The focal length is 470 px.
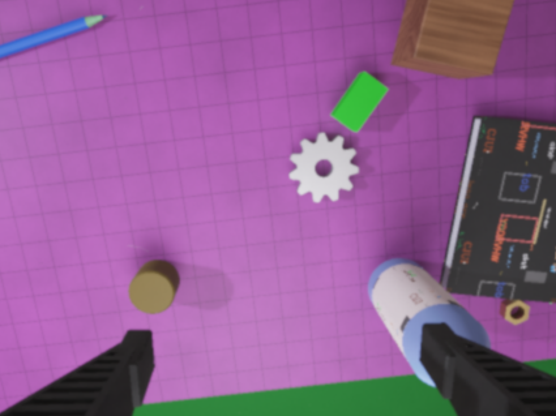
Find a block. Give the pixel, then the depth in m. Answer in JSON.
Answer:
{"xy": [359, 102], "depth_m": 0.347}

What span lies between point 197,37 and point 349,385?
51.18 inches

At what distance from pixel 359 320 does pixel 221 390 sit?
0.137 meters

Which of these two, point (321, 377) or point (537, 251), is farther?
point (321, 377)

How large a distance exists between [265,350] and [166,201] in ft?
0.504

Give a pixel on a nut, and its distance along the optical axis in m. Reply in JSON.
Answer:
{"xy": [518, 314], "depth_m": 0.403}

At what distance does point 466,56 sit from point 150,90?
0.222 m

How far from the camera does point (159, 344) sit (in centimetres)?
39.7

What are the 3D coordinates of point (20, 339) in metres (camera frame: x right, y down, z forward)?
(-0.220, 0.112, 0.390)

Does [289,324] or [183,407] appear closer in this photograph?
[289,324]

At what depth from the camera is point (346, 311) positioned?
1.311ft

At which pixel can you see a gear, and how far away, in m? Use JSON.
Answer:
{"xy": [333, 176], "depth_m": 0.366}

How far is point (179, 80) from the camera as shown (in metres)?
0.353

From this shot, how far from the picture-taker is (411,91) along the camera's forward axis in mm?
364

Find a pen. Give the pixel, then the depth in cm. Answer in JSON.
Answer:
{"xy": [20, 44], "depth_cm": 33.3}

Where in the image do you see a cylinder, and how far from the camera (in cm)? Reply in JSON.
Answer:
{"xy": [154, 287], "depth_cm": 35.5}

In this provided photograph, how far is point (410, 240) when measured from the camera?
38.9 cm

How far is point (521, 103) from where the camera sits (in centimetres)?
37.0

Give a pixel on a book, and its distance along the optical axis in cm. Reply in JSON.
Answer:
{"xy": [524, 214], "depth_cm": 37.4}

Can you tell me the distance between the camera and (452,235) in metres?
0.388

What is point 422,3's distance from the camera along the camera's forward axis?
1.021ft

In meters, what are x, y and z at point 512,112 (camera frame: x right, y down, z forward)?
(0.181, -0.074, 0.372)

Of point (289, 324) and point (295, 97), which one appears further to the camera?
point (289, 324)
